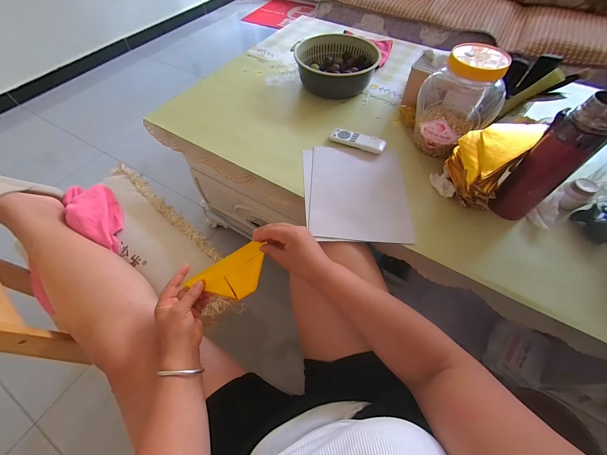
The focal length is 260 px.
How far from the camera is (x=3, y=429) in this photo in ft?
3.31

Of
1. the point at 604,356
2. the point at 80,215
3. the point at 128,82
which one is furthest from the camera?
the point at 128,82

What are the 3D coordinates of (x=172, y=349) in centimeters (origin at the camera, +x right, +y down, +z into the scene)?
(-20.2, 18.7, 40.1)

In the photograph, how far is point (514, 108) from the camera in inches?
21.41

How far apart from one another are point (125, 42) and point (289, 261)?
256.5 centimetres

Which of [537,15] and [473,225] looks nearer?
[473,225]

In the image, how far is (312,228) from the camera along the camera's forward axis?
1.591 feet

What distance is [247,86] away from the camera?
28.95 inches

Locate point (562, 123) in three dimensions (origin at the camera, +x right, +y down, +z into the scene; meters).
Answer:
(0.371, -0.150, 0.373)

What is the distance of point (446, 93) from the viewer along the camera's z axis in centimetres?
58.7

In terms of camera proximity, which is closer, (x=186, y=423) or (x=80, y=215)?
(x=186, y=423)

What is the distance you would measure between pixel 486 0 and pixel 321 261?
168.7 centimetres

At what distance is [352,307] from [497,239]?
33.0 centimetres

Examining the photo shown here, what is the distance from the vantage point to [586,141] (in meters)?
0.36

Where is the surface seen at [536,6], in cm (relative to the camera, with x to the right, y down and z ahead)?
(112.9, -107.3, 126.3)

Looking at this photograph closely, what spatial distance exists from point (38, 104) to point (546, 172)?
97.08 inches

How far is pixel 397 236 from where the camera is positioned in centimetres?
47.4

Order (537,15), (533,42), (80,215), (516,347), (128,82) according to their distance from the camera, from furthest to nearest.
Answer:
(128,82) > (537,15) > (533,42) > (516,347) > (80,215)

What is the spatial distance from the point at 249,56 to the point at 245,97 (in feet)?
0.83

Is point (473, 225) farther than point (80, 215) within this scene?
No

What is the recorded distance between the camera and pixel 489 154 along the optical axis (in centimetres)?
45.1

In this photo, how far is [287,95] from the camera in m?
0.72

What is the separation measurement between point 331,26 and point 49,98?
6.152ft
